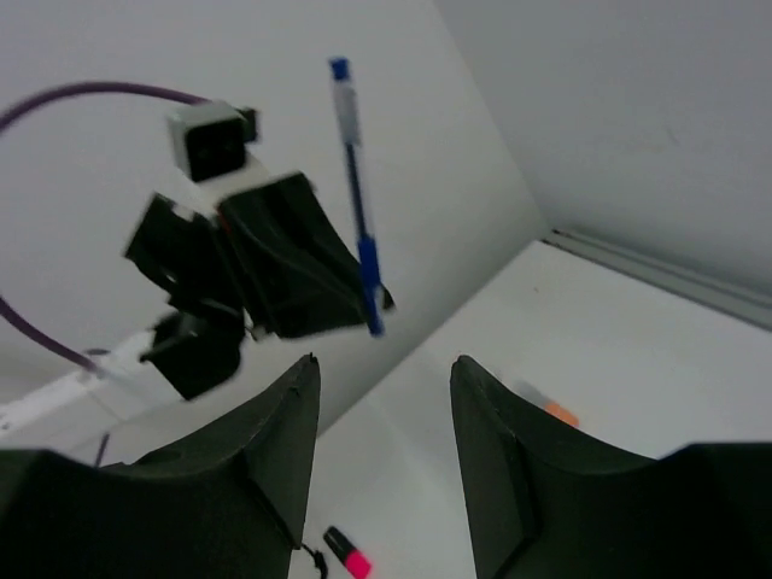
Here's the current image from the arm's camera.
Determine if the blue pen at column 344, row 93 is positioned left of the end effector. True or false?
true
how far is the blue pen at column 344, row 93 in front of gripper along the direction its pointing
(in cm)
10.7
